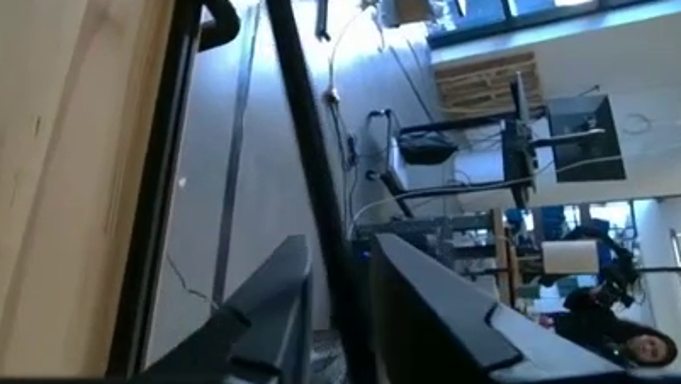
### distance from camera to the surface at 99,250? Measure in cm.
40.6 cm.

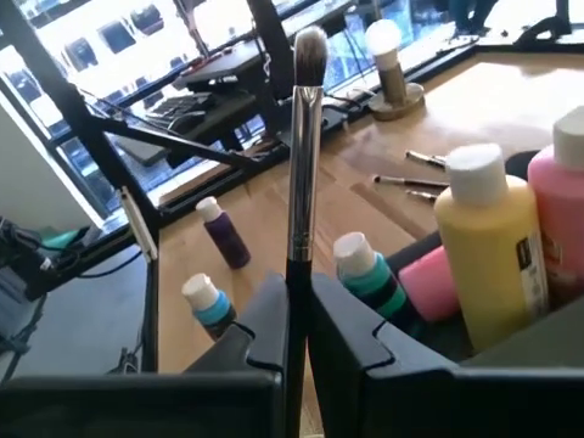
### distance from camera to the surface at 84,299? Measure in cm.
258.2 cm.

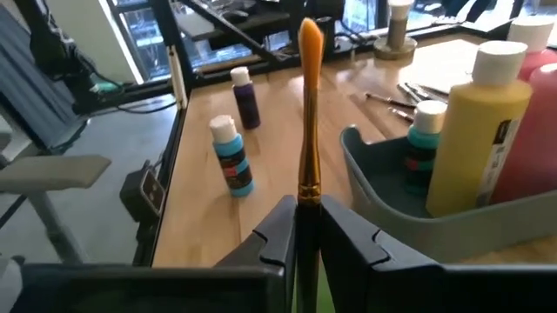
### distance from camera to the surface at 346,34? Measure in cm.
72.5 cm.

